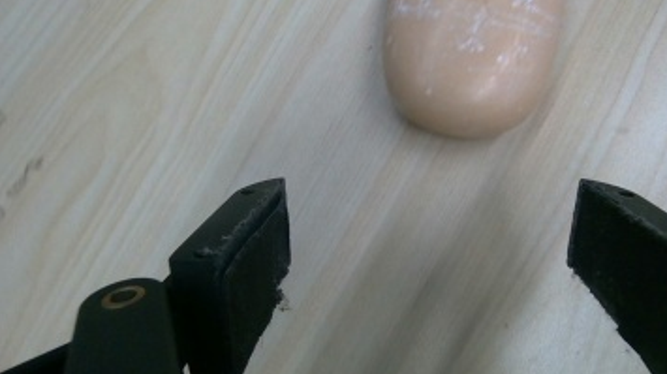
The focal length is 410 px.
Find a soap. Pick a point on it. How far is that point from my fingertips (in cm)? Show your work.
Where the fingertips would meet: at (429, 205), depth ≈ 11.4 cm
Soap: at (476, 38), depth ≈ 12.4 cm
Ahead = object depth − fingertip depth = 12.4 − 11.4 = 1.0 cm
Right of the fingertips ≈ 1.5 cm
Down from the fingertips ≈ -5.0 cm
Total distance = √(ahead² + right² + down²) = √(1.0² + 1.5² + (-5.0)²) = 5.3 cm
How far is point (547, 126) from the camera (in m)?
0.14
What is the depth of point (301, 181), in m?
0.15
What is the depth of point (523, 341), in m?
0.14
